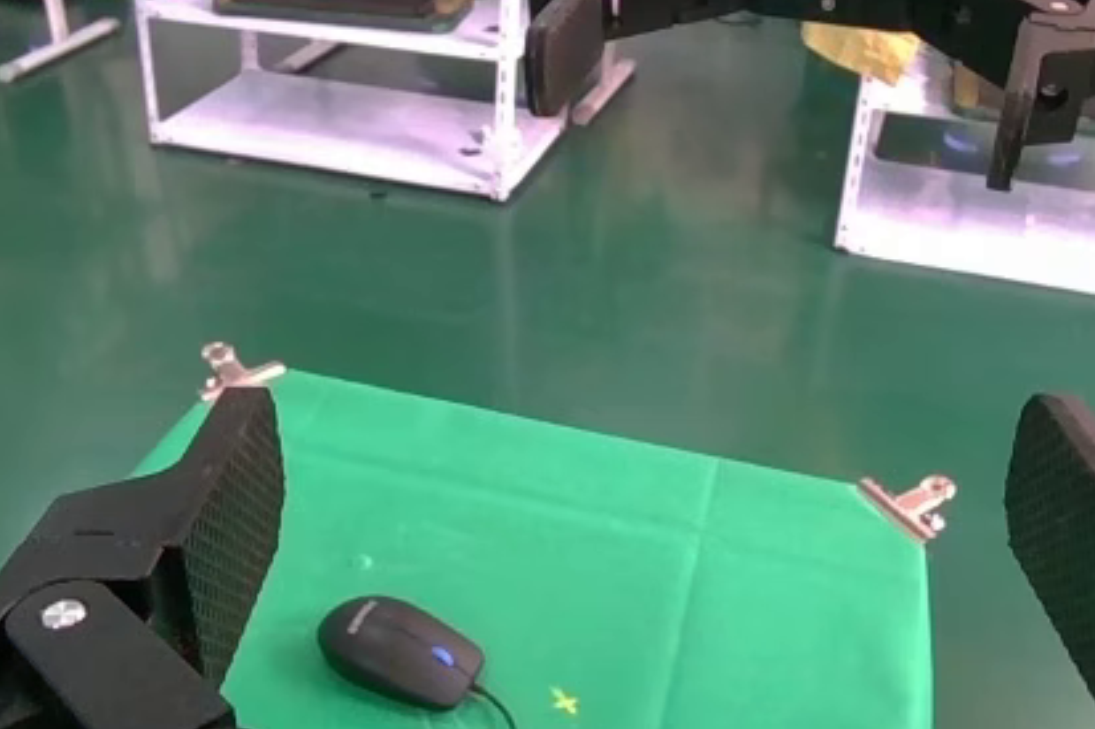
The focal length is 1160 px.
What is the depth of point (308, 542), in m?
0.811
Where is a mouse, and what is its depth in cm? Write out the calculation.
Position in the image: (396, 653)
Edge pixels: (324, 620), (474, 680)
Size in the image = √((474 − 324)² + (680 − 620)²) = 162 px
Real size ≈ 9.9 cm
Distance = focal length × real size ÷ size in the image = 1160 × 9.9 ÷ 162 = 70.9 cm
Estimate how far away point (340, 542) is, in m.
0.814
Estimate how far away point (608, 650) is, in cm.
74.8
